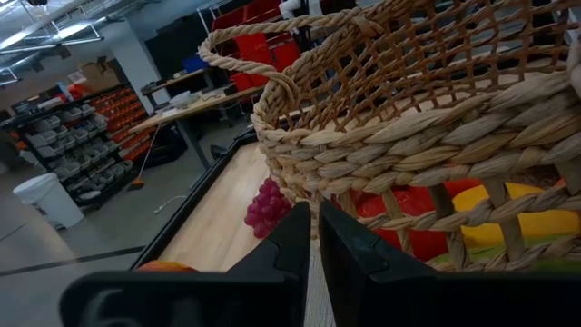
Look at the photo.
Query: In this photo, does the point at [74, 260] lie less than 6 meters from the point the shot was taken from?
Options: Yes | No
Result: Yes
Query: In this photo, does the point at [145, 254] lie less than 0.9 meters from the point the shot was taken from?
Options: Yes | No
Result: Yes
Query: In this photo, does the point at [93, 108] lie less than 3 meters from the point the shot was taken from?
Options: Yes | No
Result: No
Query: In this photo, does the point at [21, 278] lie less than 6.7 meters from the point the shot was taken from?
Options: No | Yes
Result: Yes
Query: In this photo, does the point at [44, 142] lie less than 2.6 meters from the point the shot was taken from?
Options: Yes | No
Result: No
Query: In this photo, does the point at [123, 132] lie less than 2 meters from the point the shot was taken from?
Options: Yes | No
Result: No
